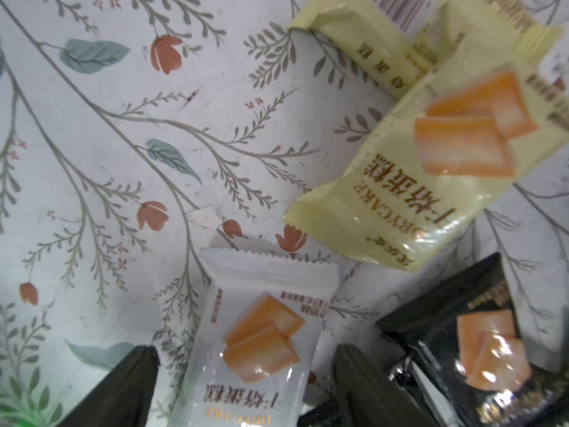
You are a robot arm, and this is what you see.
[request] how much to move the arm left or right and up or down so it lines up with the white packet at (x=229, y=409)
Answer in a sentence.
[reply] You'd go 8 mm left and 15 mm down.
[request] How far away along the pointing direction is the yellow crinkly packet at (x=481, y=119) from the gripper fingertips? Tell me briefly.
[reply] Around 14 mm to go.
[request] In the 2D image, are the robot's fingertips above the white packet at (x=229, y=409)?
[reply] Yes.
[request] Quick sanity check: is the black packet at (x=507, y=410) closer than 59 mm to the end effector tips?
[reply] No
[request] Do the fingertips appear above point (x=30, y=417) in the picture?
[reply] Yes.
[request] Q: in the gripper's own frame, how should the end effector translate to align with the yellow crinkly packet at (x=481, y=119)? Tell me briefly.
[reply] About 65 mm right and 78 mm up.
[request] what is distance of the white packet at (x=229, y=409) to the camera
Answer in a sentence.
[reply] It's roughly 95 mm from the lens.
